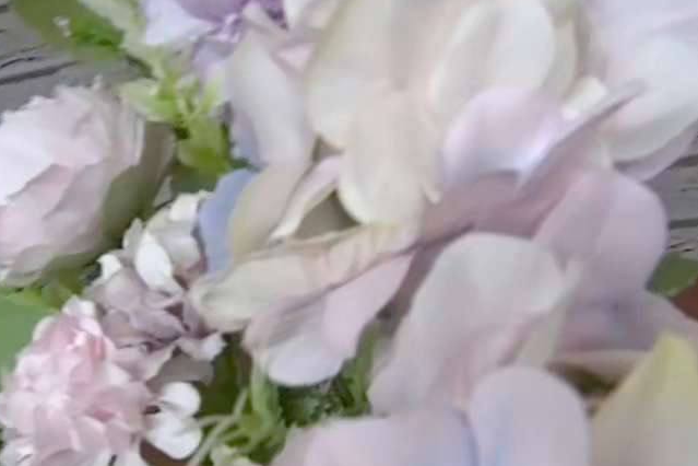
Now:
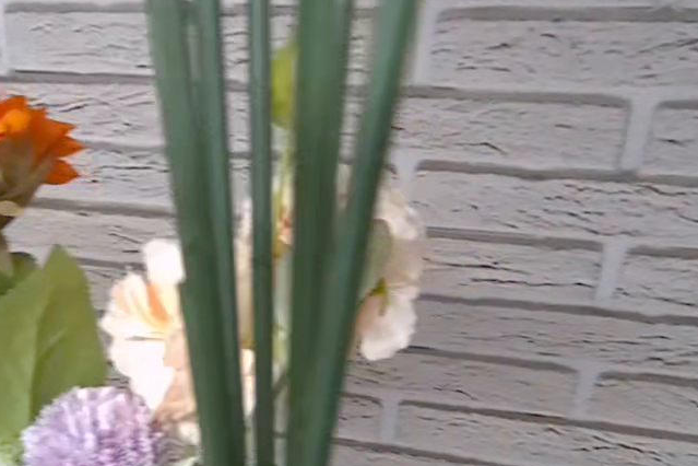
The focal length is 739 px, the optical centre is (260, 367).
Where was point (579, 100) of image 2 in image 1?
out of view
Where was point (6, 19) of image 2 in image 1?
out of view
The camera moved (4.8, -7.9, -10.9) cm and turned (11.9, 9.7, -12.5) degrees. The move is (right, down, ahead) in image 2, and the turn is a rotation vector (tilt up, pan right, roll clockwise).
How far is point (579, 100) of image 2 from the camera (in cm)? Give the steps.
In image 1: out of view, so can't triangulate
Depth ≈ 47.7 cm
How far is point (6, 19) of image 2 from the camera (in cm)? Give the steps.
In image 1: out of view, so can't triangulate
Depth ≈ 54.3 cm
